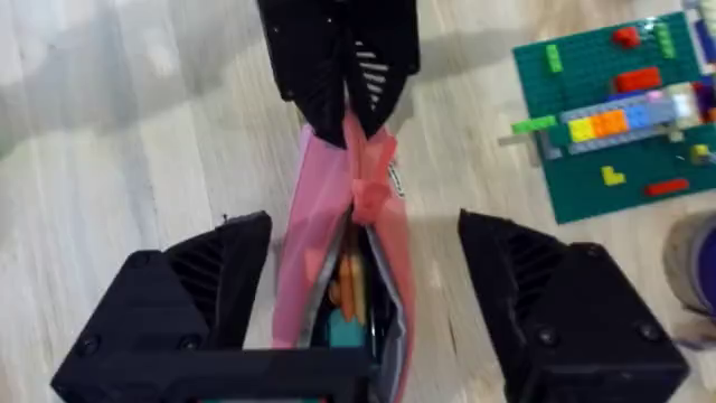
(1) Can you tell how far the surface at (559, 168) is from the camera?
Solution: 357 mm
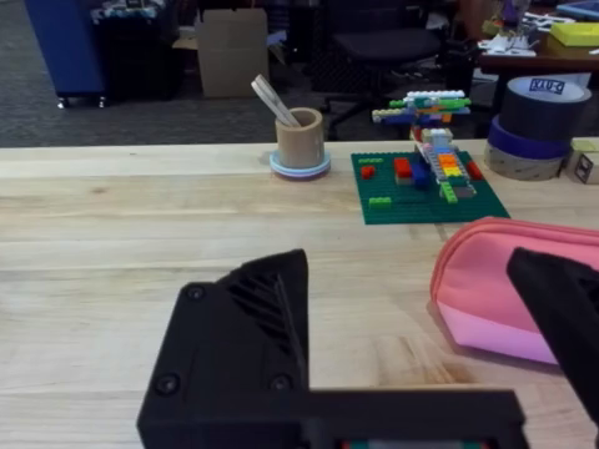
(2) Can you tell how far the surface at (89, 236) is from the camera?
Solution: 488 mm
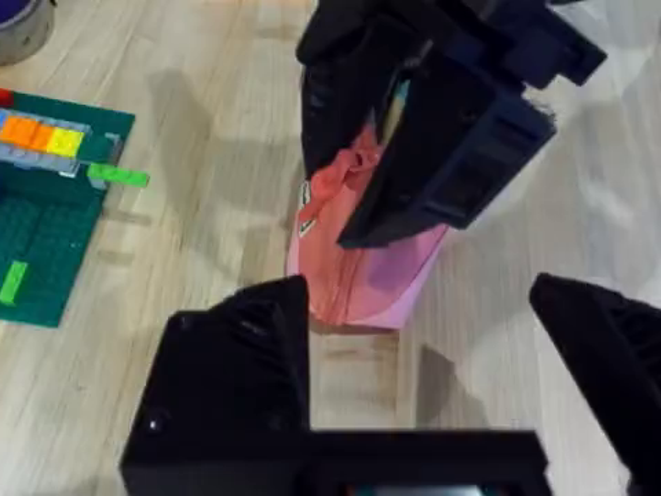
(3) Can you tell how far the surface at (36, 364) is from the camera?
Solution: 269 mm
